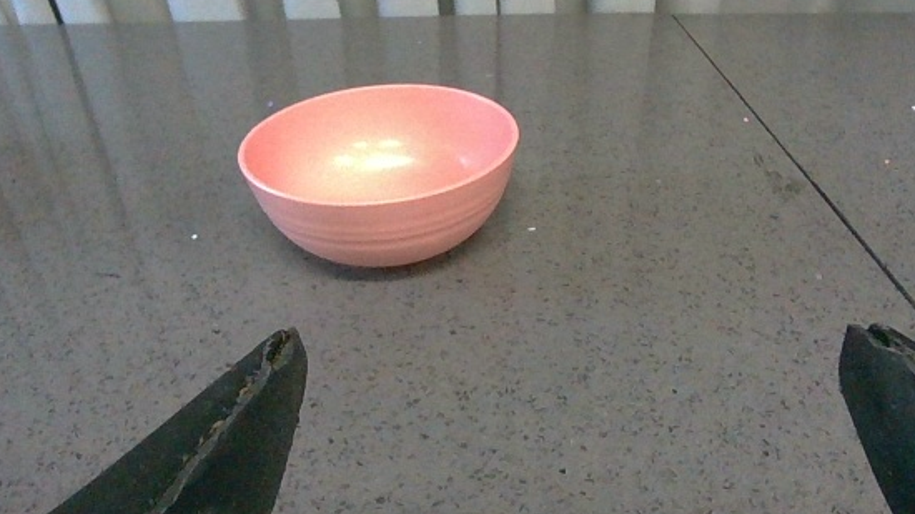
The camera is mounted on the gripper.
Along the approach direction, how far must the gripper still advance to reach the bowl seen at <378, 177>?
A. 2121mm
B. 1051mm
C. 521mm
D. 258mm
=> D
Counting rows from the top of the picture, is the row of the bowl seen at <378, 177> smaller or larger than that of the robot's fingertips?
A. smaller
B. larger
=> A
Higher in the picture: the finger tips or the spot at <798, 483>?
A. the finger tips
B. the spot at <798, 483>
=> A
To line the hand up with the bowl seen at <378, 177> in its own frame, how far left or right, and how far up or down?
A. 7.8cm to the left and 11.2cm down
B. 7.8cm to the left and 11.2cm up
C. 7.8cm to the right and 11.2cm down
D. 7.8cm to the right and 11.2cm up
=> A
